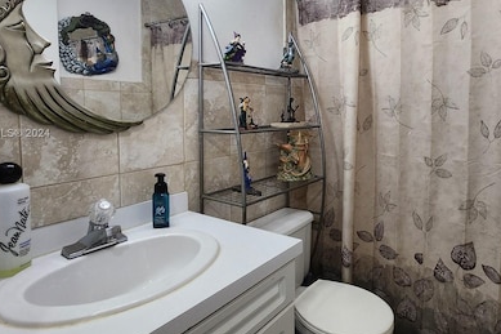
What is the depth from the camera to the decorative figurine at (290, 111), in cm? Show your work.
Edges: (290, 96), (290, 123)
Actual span across the view ≈ 14.0 cm
Span in pixels = 123 - 96 = 27 px
Focal length ≈ 320 px
Depth = focal length × actual span / span in pixels = 320 × 14.0 / 27 = 165.9 cm
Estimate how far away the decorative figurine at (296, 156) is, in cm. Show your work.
Edges: (294, 130), (294, 181)
Actual span across the view ≈ 25.9 cm
Span in pixels = 181 - 130 = 51 px
Depth = focal length × actual span / span in pixels = 320 × 25.9 / 51 = 162.5 cm
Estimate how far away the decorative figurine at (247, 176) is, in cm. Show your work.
Edges: (247, 153), (247, 195)
Actual span across the view ≈ 19.2 cm
Span in pixels = 195 - 153 = 42 px
Depth = focal length × actual span / span in pixels = 320 × 19.2 / 42 = 146.3 cm
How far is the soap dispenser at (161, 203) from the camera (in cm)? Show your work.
Edges: (161, 172), (160, 228)
Actual span across the view ≈ 19.8 cm
Span in pixels = √((161 - 160)² + (228 - 172)²) = 56 px
Depth = focal length × actual span / span in pixels = 320 × 19.8 / 56 = 113.1 cm
